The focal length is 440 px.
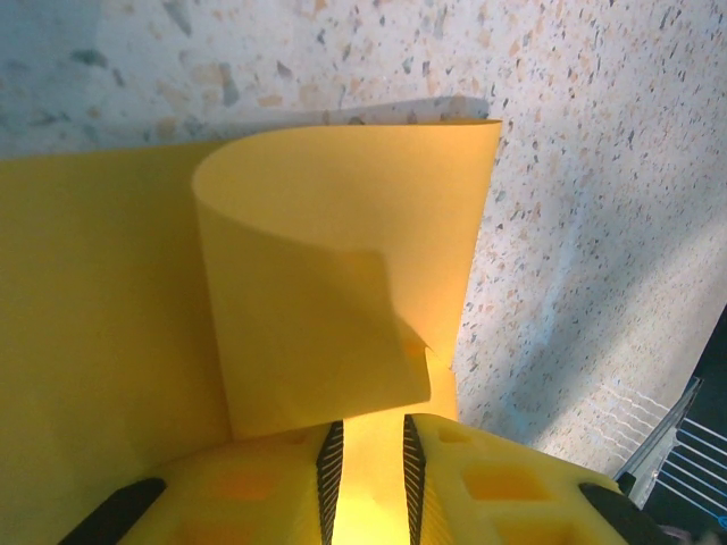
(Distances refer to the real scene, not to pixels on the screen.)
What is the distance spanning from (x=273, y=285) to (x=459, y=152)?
1.65 inches

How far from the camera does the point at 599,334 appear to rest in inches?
7.64

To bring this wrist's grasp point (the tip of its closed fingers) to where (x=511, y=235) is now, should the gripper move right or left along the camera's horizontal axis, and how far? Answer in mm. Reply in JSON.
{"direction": "right", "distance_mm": 36}

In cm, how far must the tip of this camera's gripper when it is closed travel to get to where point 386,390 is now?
1.1

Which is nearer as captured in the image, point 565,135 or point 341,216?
point 341,216

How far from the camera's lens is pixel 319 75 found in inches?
2.40

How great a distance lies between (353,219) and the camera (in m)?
0.071

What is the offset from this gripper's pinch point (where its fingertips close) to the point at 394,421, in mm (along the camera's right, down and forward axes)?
(6, 0, 8)

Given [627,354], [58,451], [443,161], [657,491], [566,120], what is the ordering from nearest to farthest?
[58,451] < [443,161] < [566,120] < [627,354] < [657,491]

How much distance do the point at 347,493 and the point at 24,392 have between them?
0.235 feet

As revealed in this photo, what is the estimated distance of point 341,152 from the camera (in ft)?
0.214

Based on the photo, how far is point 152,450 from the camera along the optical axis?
0.064 metres

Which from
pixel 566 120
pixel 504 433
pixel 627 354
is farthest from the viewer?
pixel 627 354

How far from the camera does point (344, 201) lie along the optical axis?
0.069 meters

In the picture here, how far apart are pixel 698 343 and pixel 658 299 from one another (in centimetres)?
24.6

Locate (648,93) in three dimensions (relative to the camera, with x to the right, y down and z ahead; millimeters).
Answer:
(87, -54, 134)

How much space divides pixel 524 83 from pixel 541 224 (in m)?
0.041

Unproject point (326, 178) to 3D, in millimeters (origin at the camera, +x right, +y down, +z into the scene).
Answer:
(-5, -14, 65)

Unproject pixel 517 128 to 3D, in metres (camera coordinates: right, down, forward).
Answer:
(0.034, -0.031, 0.096)

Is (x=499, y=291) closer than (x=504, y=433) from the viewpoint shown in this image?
Yes

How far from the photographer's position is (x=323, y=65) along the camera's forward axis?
6.1cm

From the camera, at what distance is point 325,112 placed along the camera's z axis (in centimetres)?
6.4

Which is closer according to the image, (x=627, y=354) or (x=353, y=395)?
(x=353, y=395)

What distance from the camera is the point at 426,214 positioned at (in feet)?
0.268

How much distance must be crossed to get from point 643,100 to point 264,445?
0.143 meters

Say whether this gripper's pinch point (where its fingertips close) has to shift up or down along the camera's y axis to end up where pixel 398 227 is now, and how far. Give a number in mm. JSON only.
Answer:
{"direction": "up", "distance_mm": 42}

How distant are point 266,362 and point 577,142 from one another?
9.8cm
